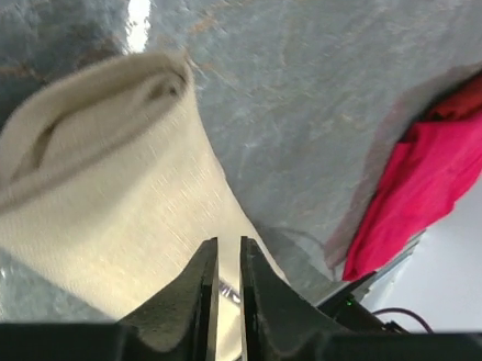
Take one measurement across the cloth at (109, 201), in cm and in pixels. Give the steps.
Physical size ~ 8.8 cm
Endpoints: (3, 246), (214, 158)
Apparent size = sqrt((214 - 3)**2 + (246 - 158)**2) = 229 px
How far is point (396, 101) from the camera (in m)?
0.359
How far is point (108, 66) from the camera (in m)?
0.133
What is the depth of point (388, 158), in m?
0.425
